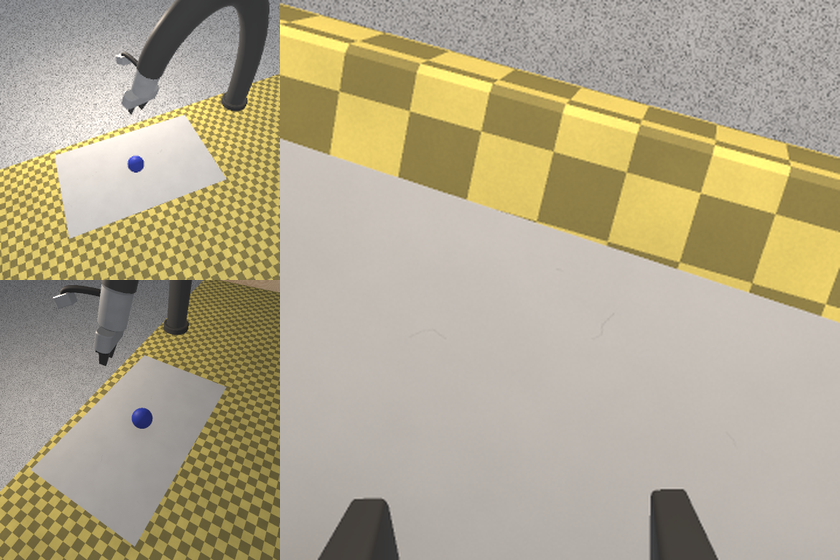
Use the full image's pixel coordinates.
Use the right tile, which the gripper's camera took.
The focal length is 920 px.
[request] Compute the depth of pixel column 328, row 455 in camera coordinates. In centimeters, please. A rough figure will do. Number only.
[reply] 27
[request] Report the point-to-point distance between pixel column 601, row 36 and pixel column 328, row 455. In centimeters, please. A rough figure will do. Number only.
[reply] 60
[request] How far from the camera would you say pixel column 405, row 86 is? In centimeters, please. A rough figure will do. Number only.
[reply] 22
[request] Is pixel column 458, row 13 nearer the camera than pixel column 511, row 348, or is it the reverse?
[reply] pixel column 511, row 348
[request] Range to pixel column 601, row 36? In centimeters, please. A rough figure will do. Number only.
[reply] 80
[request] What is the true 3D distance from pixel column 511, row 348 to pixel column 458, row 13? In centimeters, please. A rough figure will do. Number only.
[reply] 63
